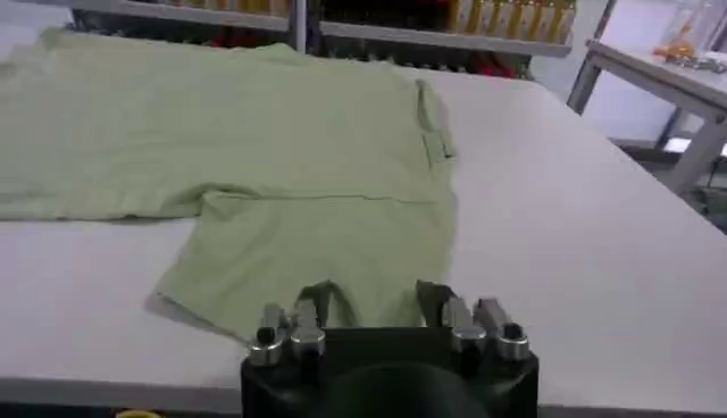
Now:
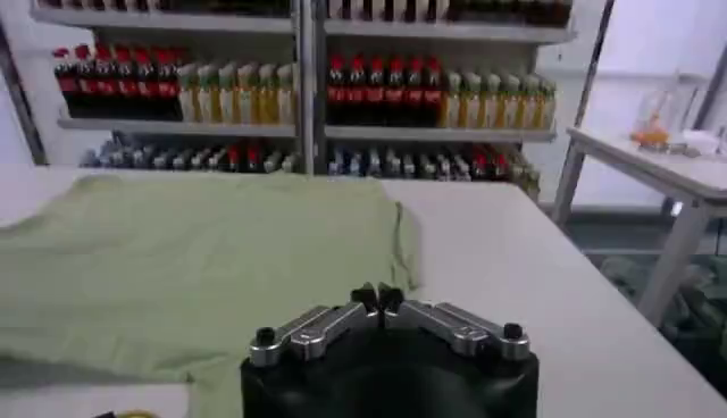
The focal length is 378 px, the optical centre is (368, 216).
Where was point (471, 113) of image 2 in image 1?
[484, 16]
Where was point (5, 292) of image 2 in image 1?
out of view
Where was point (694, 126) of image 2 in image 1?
[714, 48]
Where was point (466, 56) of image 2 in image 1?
out of view
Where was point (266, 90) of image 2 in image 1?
out of view
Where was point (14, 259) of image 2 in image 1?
out of view
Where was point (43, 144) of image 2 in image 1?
out of view
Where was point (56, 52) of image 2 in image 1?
out of view
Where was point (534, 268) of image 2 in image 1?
[576, 151]
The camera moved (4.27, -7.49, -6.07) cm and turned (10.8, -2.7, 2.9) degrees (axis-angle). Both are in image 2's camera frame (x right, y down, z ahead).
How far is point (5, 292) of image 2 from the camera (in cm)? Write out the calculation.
Match in image 1: out of view, so can't triangulate
Estimated depth: about 40.2 cm
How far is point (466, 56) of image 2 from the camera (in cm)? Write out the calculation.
Match in image 1: out of view, so can't triangulate
Estimated depth: about 162.0 cm
